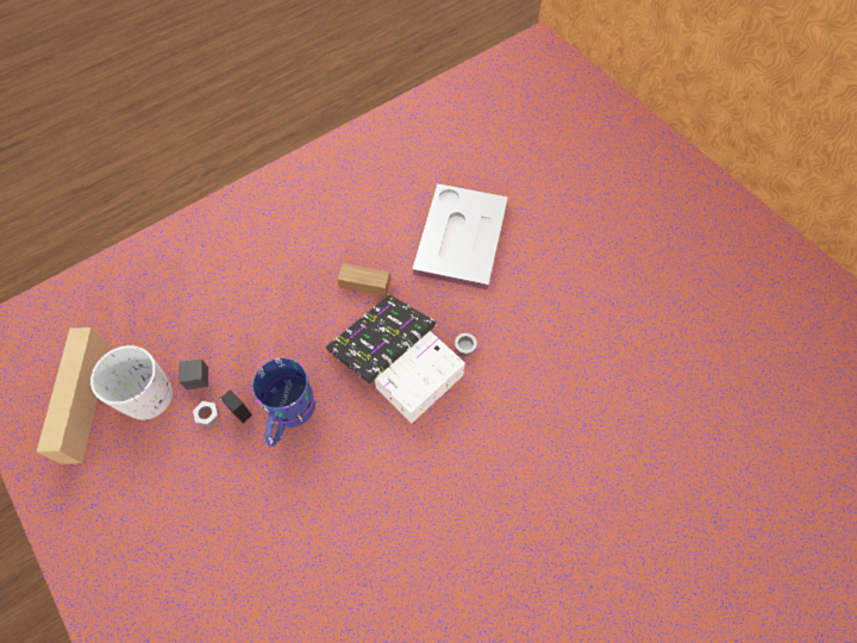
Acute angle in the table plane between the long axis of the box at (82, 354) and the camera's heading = 2 degrees
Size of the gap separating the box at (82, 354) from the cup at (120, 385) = 1.3 in
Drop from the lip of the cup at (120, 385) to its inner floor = 3.2 in
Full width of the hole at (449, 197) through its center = 1.5 in
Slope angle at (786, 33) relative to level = 90 degrees
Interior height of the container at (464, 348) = 0.5 in
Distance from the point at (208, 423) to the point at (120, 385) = 6.0 in
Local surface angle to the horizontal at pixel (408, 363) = 0 degrees
